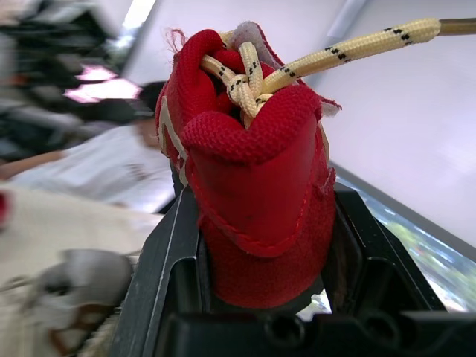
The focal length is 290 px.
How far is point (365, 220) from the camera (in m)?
0.071
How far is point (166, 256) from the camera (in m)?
0.062
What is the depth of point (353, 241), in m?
0.066
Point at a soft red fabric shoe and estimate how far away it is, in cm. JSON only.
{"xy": [262, 180], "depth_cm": 5.7}
